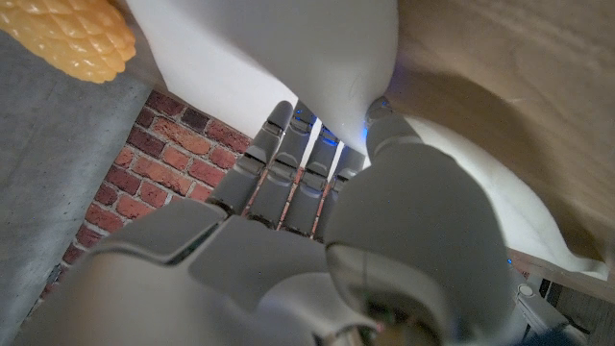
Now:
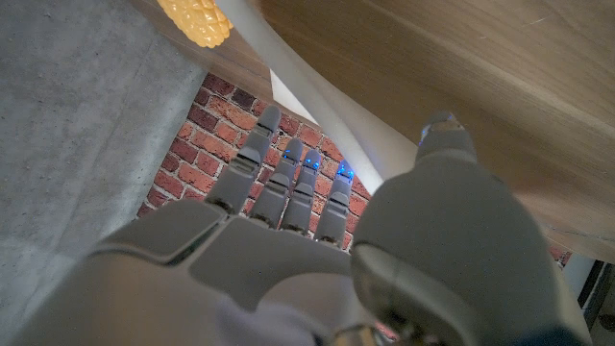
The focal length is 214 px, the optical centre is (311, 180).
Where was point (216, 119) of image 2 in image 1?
[163, 143]
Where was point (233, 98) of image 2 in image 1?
[183, 119]
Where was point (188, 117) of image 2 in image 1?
[128, 141]
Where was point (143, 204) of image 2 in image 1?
[71, 245]
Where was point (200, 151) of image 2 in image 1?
[143, 180]
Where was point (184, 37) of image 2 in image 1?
hidden
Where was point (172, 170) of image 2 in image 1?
[108, 203]
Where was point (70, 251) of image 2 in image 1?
out of view
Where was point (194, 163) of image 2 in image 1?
[137, 195]
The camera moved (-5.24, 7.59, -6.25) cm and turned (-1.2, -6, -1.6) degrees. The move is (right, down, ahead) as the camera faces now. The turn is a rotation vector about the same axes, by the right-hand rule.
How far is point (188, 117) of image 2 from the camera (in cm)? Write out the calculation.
Same point in image 1: (128, 141)
Lens distortion: small
With the camera's turn undone = (128, 141) rotated by (1.2, 6, 1.6) degrees = (164, 135)
Parallax in x = 164 − 188 = -24 px
Pixels from centre = 164 − 311 = -147 px
Depth = (focal length × move right − pixels from centre × move ahead) / parallax = (214 × (-5.24) − (-147) × (-6.25)) / (-24) = (-1121.36 − 918.75) / (-24) = -2040.11 / (-24) = 85.0 cm
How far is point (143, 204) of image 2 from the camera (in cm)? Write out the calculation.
Same point in image 1: (71, 245)
Lens distortion: small
With the camera's turn undone = (71, 245) rotated by (1.2, 6, 1.6) degrees = (116, 228)
Parallax in x = 116 − 143 = -27 px
Pixels from centre = 116 − 311 = -195 px
Depth = (focal length × move right − pixels from centre × move ahead) / parallax = (214 × (-5.24) − (-195) × (-6.25)) / (-27) = (-1121.36 − 1218.75) / (-27) = -2340.11 / (-27) = 86.7 cm
